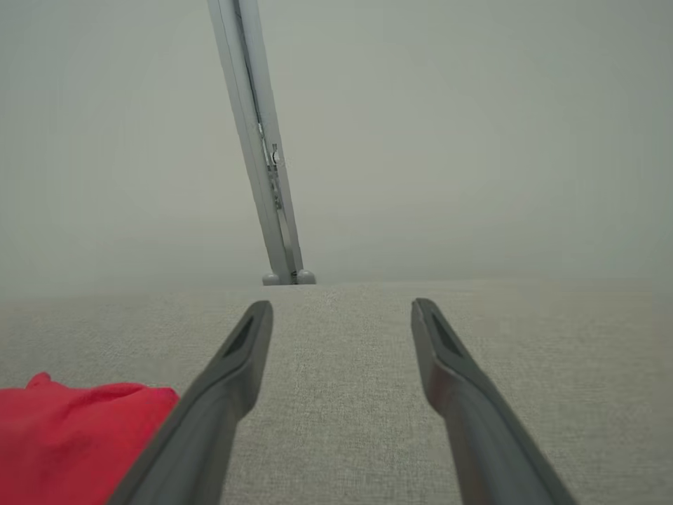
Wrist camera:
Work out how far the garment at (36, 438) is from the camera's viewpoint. 7.1 inches
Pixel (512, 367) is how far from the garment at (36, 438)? 12.8 inches
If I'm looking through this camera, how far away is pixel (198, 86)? 24.6 inches
